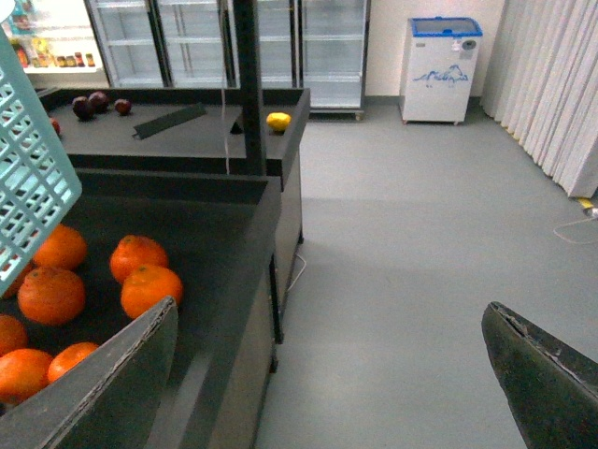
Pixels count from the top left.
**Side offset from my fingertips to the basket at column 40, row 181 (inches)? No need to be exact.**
left by 10

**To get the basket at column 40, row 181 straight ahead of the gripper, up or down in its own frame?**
down

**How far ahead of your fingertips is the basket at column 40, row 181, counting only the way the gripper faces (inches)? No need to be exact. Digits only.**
10

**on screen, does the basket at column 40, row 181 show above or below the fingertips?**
above

